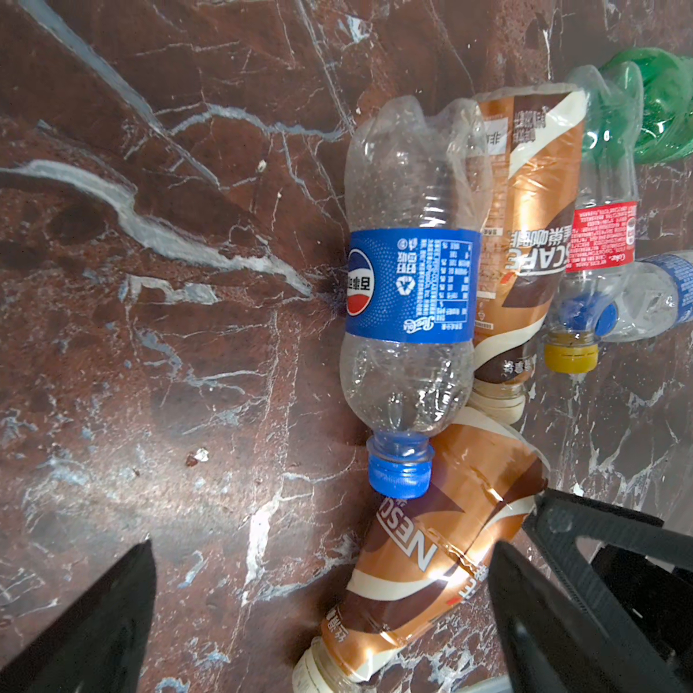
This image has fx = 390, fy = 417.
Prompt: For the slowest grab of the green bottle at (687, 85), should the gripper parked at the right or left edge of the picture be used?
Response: Left.

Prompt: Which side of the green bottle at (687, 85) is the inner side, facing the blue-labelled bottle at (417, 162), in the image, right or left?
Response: Left.

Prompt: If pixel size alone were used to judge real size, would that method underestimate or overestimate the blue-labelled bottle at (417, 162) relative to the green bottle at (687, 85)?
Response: Overestimate.

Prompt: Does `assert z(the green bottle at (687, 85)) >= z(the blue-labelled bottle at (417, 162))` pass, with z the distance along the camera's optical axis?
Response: Yes.

